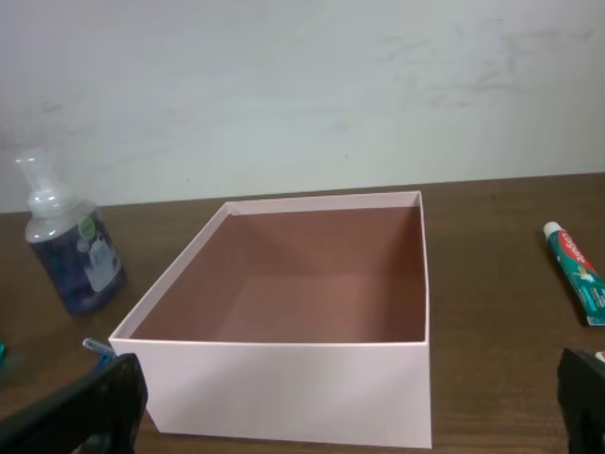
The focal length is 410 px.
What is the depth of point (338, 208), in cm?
39.0
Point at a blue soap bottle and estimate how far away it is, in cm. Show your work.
Position in the image: (68, 237)
Endpoints: (22, 155), (106, 302)
Apparent size = √((106 - 22)² + (302 - 155)²) = 169 px
True size ≈ 16.8 cm
Distance from the camera = focal length · true size / apparent size = 410 · 16.8 / 169 = 40.8 cm
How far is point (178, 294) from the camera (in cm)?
31.5
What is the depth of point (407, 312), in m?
0.371
